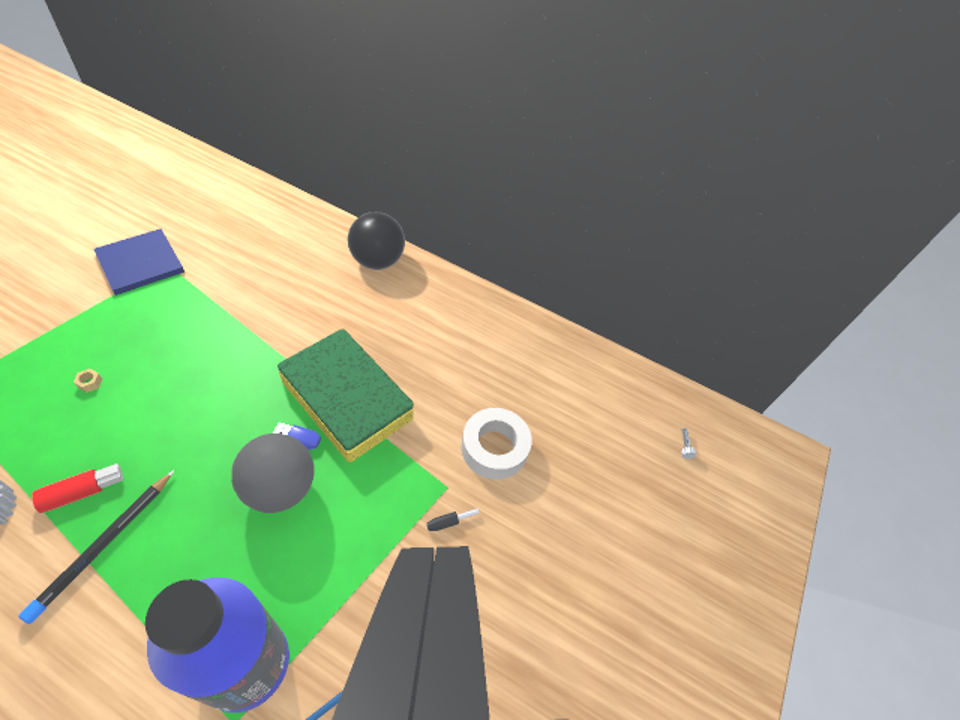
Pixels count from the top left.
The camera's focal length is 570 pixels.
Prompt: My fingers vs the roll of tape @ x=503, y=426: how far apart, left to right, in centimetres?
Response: right 3.3 centimetres

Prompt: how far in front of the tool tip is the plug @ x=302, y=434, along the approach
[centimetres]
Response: 32.6 centimetres

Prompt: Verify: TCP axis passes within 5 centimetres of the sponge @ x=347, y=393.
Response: no

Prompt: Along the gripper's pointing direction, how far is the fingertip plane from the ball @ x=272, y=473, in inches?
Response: 10.1 inches

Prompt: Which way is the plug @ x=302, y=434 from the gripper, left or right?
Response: left

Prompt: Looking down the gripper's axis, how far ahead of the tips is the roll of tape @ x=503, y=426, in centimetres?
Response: 34.9 centimetres

